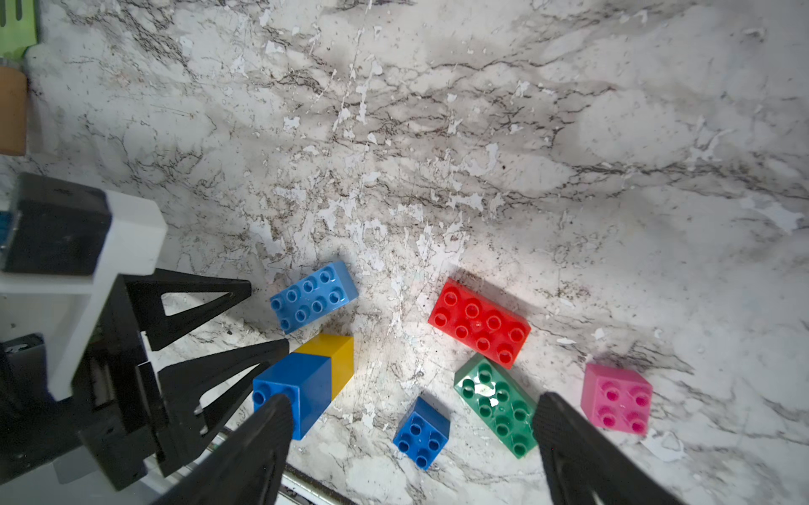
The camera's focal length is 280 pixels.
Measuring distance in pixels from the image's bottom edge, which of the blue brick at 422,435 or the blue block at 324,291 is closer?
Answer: the blue brick
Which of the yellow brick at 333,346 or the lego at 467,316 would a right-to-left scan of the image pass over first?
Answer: the lego
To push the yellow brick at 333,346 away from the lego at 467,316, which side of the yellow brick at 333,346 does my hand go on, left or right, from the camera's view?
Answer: right
